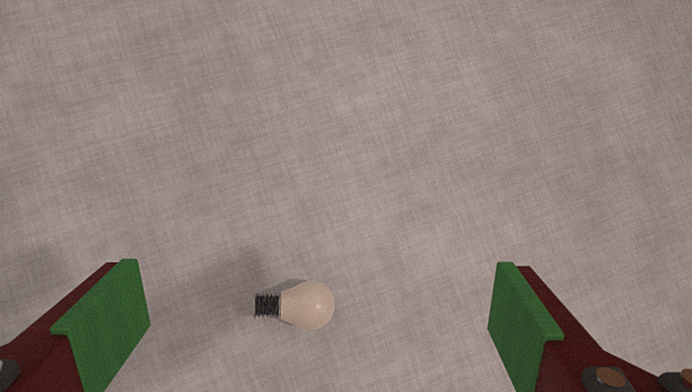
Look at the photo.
Q: Operator check: the bulb @ <298, 305> left or right of TCP?
A. left
B. right
A: A. left
Q: Does the direction the gripper faces take it within 2 inches of the spot at <319, 357>?
A. No
B. Yes
A: A. No
Q: How far past the fingertips, in the pointing direction, is the bulb @ <298, 305>?
A. 6 inches
B. 1 inch
C. 3 inches
A: C. 3 inches
Q: fingers to the spot at <333, 33> how far
A. 5 inches
B. 7 inches
A: B. 7 inches
Q: Based on the wrist camera, what up or down move of the end effector aligns it with the bulb @ <298, 305>?
A. 2 inches up
B. 2 inches down
A: B. 2 inches down
Q: How should the jaws travel relative to themselves to get to the spot at <659, 132>?
A. 9 inches left, 0 inches up and 7 inches forward
B. 9 inches right, 0 inches up and 7 inches forward
A: B. 9 inches right, 0 inches up and 7 inches forward
Q: Tell me the along-axis distance from the gripper's tips to the spot at <319, 357>.
A. 2 inches
B. 3 inches
A: B. 3 inches
